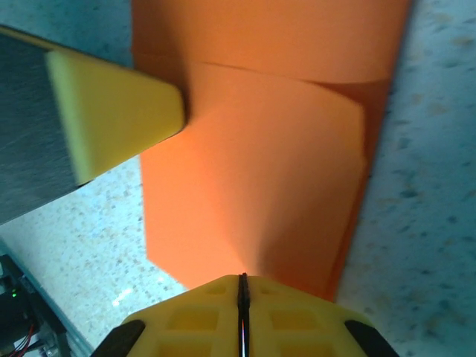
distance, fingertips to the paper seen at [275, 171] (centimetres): 3.9
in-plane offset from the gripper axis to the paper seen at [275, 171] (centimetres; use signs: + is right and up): (0.9, 3.7)
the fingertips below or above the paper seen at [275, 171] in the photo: below
